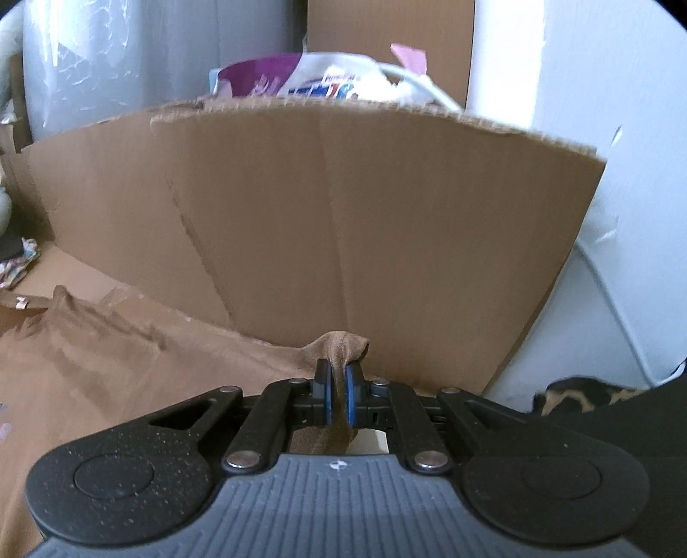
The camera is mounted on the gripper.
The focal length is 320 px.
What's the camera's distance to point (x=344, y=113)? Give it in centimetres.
12.1 cm

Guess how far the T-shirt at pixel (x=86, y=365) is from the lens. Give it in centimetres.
23.2 cm

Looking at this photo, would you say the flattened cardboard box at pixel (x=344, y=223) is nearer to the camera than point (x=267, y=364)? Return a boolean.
true

